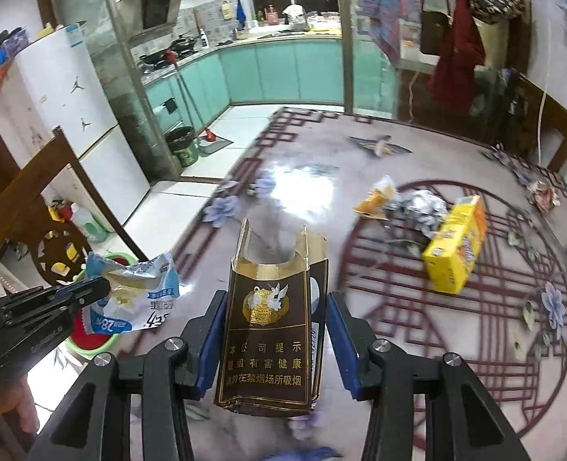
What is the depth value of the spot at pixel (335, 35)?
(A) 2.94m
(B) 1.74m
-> B
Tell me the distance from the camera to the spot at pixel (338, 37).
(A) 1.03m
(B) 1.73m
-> B
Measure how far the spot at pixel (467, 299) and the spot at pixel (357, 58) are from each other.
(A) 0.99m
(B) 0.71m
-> A
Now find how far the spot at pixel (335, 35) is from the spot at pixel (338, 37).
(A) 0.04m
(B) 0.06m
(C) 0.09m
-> A
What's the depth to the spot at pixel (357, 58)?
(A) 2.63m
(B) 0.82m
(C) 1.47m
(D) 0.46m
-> B
